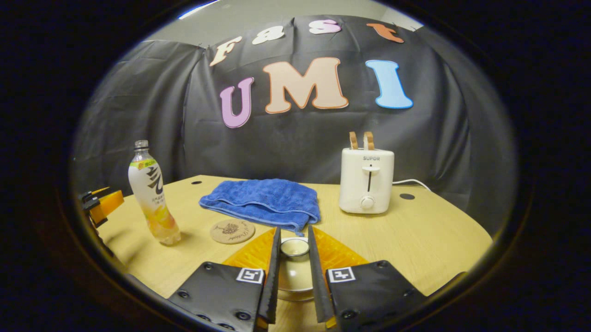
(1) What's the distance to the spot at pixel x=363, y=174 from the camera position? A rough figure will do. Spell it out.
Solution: Thirty-one centimetres
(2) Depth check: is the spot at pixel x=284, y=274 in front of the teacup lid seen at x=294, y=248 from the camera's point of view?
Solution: Yes
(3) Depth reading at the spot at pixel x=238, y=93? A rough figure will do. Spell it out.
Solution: Seventy-one centimetres
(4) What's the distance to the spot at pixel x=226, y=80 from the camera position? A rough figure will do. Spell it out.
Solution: Seventy-three centimetres
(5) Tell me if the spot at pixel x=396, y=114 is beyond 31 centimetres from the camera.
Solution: Yes
